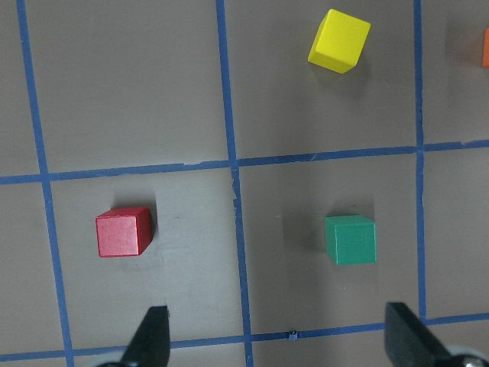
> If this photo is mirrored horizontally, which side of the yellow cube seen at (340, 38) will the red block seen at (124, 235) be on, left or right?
right
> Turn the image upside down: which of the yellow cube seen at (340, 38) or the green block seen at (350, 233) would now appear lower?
the yellow cube
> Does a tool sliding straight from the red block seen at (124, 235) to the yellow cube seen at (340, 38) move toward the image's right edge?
yes
